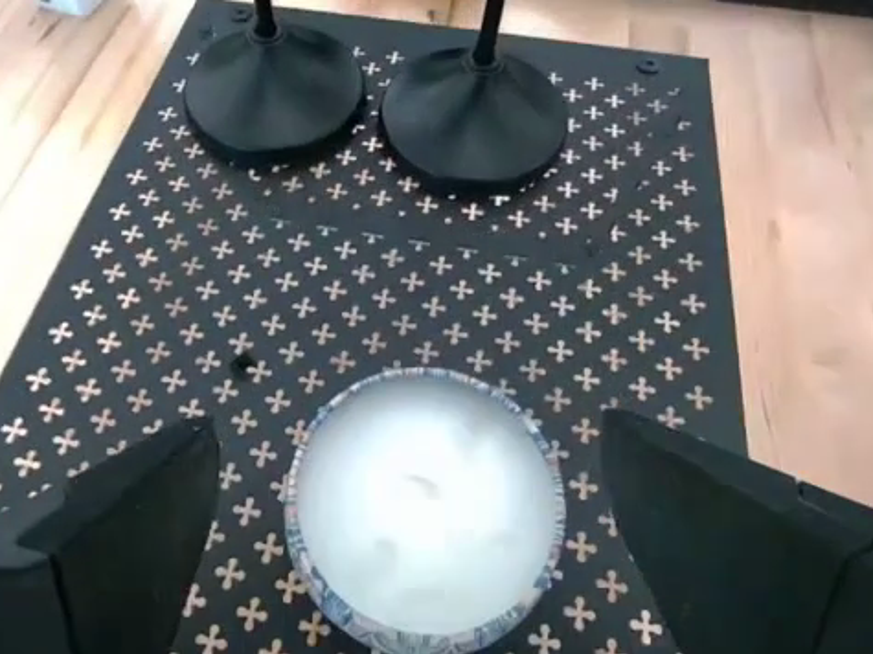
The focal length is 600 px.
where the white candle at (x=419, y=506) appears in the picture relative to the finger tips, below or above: below
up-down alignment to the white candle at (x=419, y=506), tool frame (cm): down 3
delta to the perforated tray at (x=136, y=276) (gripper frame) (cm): left 8 / up 1 / forward 9
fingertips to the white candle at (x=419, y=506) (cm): 3
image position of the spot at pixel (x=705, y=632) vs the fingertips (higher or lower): lower
